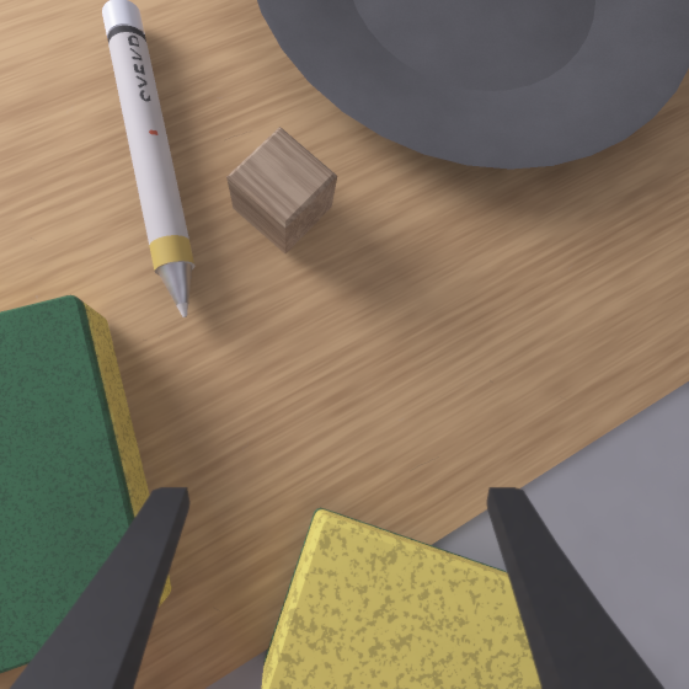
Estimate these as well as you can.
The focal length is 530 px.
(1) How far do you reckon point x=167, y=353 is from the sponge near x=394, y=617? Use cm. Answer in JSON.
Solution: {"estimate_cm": 12.7}
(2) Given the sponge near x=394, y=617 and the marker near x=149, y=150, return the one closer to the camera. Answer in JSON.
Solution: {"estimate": "sponge"}
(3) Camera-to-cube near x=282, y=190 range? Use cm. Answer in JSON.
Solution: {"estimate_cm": 19.9}
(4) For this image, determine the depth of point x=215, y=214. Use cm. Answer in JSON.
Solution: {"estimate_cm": 22.5}
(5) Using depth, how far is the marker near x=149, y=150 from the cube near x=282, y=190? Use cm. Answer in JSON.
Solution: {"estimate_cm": 5.9}
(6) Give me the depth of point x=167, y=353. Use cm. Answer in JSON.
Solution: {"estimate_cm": 21.2}
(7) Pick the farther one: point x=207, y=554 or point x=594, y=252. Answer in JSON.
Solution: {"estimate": "point x=594, y=252"}
